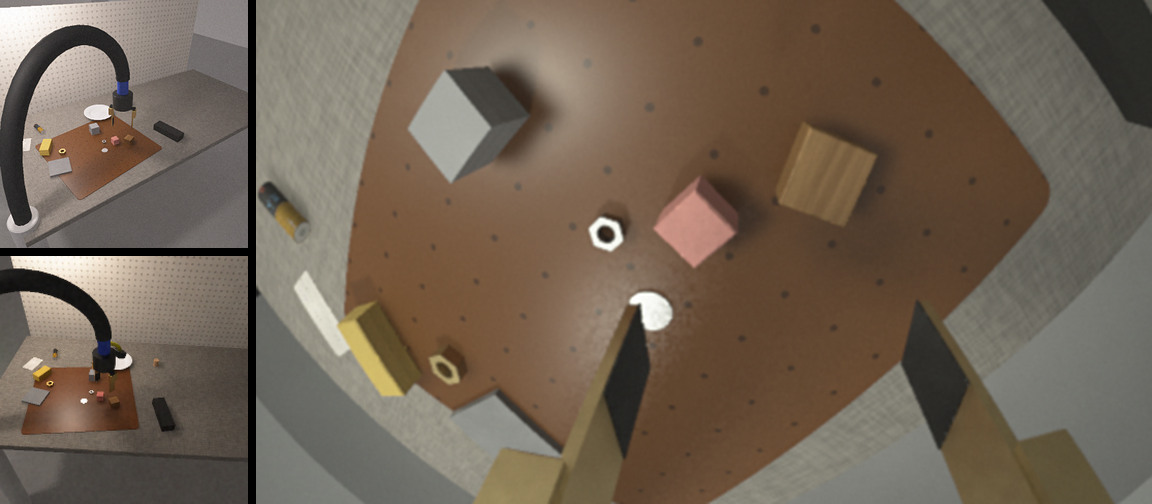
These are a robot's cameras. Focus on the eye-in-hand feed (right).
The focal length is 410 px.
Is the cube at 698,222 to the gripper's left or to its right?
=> Left
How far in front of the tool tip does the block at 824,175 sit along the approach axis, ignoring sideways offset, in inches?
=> 3.0in
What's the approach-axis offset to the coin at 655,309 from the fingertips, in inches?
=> 3.8in
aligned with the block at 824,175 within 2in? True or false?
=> True
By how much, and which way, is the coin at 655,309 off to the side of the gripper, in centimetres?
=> 6.1cm left
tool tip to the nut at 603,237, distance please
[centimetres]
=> 12.7cm
